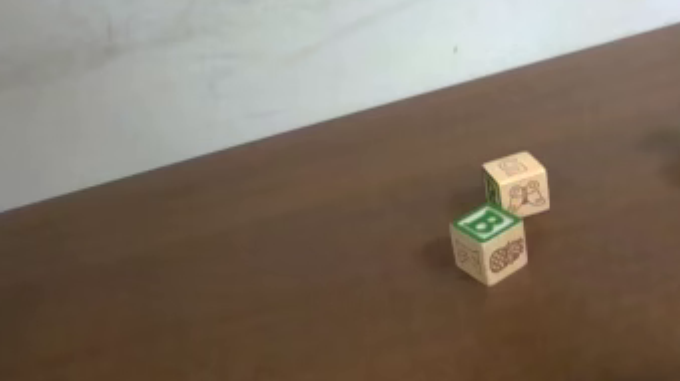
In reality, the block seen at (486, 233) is 4.3 centimeters wide.
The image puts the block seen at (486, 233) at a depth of 35.6 centimeters.
